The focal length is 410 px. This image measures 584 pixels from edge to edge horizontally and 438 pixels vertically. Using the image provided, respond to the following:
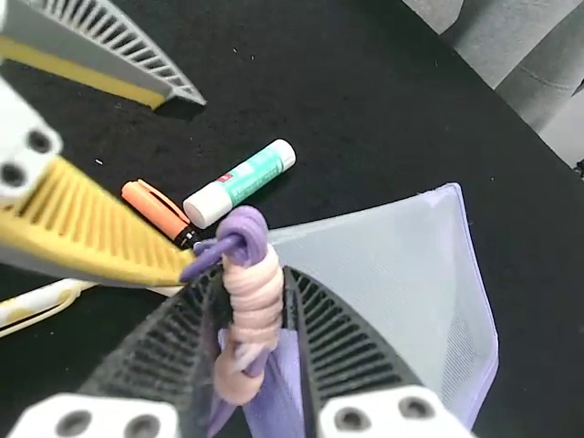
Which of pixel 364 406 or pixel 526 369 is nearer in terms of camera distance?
pixel 364 406

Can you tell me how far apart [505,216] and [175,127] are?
0.268 meters

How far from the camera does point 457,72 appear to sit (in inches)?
16.31

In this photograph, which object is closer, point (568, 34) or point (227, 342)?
point (227, 342)

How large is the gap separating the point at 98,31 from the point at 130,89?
0.023 meters

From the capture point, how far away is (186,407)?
79 mm

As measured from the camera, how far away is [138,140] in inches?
10.35

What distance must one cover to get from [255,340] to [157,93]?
96 mm

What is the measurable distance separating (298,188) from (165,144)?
9.3 centimetres

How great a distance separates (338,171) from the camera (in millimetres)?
305

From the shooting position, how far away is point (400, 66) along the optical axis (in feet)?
1.276

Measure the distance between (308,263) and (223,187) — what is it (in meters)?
0.069

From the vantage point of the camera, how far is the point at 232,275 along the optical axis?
11.7cm

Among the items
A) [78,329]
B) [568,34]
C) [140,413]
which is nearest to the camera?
[140,413]

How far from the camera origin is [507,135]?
1.288ft

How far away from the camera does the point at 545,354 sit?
29.2 centimetres

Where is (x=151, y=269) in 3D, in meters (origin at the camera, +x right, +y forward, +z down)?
(-0.039, 0.118, 0.015)

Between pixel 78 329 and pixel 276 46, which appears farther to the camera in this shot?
pixel 276 46

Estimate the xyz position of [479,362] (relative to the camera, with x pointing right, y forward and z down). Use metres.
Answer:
(0.126, 0.273, 0.097)

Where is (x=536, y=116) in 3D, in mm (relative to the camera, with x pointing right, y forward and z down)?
(445, 745, -177)

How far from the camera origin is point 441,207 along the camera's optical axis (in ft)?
1.048

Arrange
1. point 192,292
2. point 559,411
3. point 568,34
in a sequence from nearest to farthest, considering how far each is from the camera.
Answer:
point 192,292 < point 559,411 < point 568,34

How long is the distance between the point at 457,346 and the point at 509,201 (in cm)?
14.7
